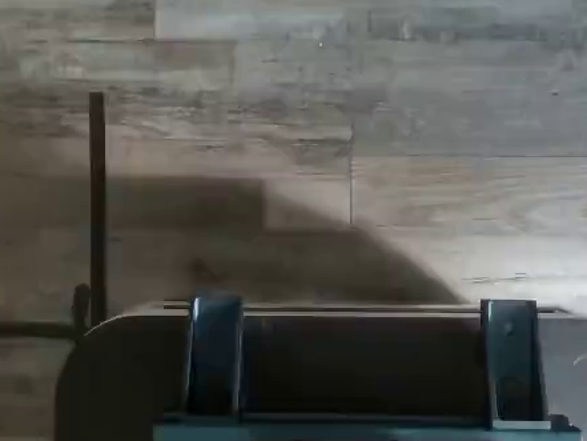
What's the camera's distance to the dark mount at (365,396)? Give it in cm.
The dark mount at (365,396) sits about 65.3 cm away.

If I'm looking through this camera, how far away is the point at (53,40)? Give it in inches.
The point at (53,40) sits about 39.3 in away.

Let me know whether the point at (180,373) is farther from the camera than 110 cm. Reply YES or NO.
NO.

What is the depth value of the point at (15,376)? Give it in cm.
Approximately 102.4 cm.

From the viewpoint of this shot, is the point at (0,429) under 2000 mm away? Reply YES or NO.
YES.

